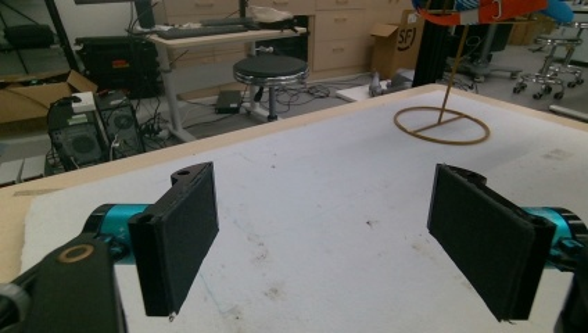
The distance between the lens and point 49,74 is 2161 mm.
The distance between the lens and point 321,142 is 483 mm.
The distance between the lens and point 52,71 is 2234 mm.
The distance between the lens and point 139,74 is 2464 mm.
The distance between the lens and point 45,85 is 1931 mm.
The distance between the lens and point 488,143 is 482 mm.
